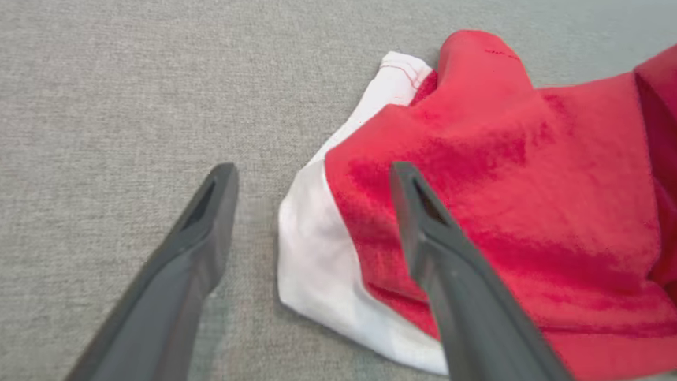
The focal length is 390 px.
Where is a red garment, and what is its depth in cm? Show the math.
Position in the image: (629, 185)
Opposite edges: (574, 86), (608, 380)
Apparent size = sqrt((608 - 574)^2 + (380 - 86)^2) = 296 px
Actual size ≈ 10.6 cm
Depth = focal length * actual size / apparent size = 390 * 10.6 / 296 = 14.0 cm
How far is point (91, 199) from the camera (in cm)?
13.5
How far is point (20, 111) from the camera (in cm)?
15.0
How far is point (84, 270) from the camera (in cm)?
12.2
